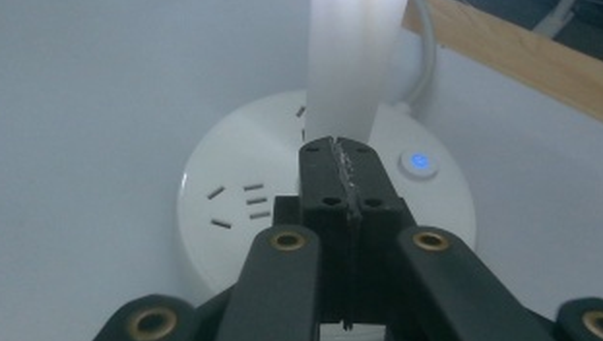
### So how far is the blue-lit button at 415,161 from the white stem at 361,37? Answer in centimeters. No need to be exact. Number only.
9

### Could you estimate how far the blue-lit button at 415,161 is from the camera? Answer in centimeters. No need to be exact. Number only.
17

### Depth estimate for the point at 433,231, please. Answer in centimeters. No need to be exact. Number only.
7

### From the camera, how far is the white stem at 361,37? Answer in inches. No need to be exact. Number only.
4

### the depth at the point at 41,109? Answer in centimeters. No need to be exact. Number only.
22

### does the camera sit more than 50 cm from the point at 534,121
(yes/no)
no

